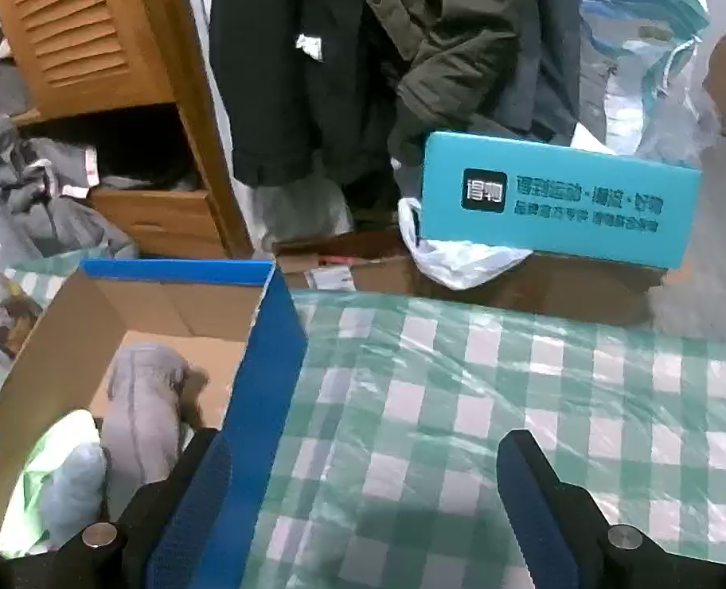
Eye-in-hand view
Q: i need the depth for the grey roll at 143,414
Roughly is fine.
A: About 339 mm
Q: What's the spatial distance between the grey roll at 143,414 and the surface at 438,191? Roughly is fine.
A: About 407 mm
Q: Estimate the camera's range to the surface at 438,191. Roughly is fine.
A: About 572 mm
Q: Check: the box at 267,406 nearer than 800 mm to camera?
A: Yes
